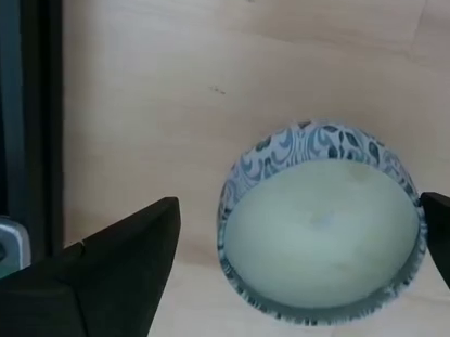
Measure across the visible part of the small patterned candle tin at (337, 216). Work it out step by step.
Physical size ~ 5.6 cm
Endpoints: (222, 267), (412, 184)
Size in the image = sqrt((412 - 222)**2 + (267 - 184)**2) = 207 px
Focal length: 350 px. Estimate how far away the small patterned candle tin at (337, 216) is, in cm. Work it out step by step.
Depth = focal length * physical size / size in the image = 350 * 5.6 / 207 = 9.5 cm
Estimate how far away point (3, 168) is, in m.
0.12
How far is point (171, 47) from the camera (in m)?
0.11
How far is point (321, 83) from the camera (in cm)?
11.4
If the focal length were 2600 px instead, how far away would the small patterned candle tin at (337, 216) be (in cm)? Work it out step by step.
Depth = focal length * physical size / size in the image = 2600 * 5.6 / 207 = 70.3 cm
